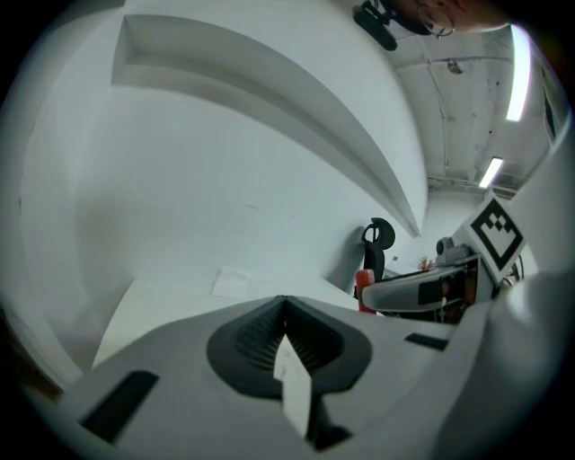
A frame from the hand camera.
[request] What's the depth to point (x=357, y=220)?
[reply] 80 cm.
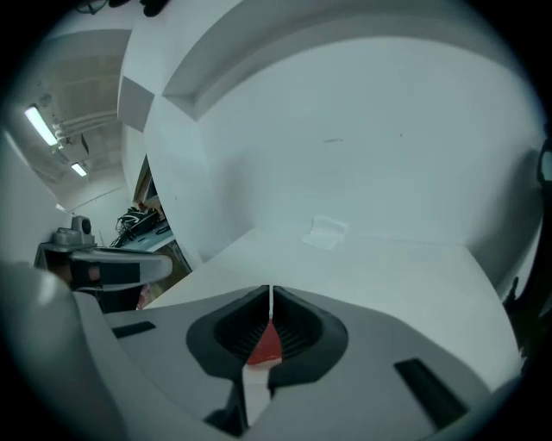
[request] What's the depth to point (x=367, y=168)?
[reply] 27 cm.
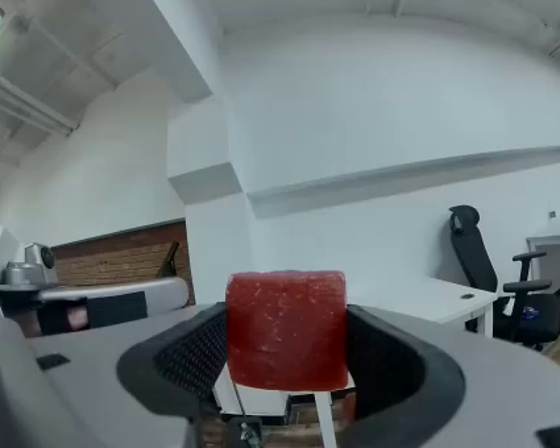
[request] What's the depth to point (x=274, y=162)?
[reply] 114 cm.
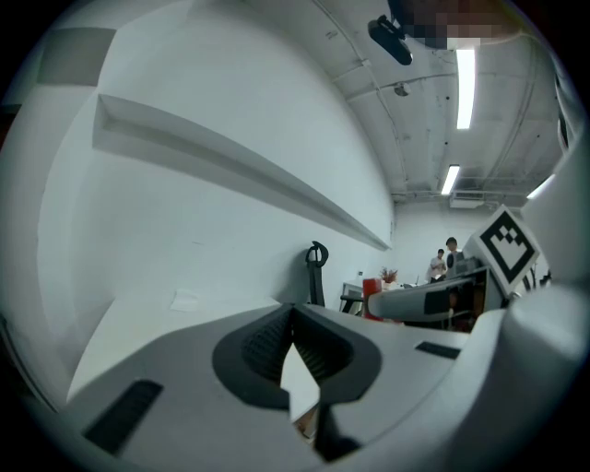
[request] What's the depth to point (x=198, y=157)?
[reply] 50 cm.
